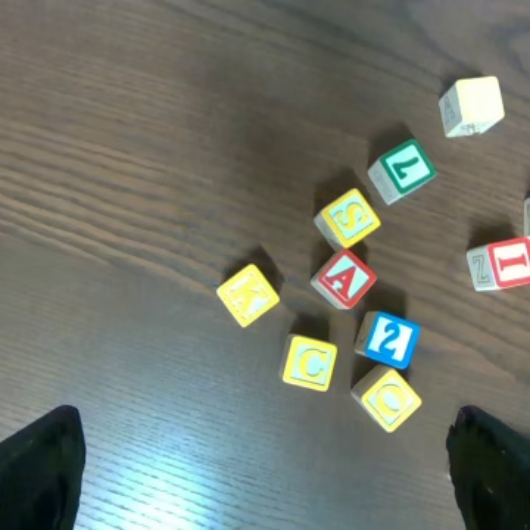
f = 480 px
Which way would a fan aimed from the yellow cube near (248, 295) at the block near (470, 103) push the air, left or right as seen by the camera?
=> right
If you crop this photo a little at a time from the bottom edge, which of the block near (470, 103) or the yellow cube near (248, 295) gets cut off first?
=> the yellow cube
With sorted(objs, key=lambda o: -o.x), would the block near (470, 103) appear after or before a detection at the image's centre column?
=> before
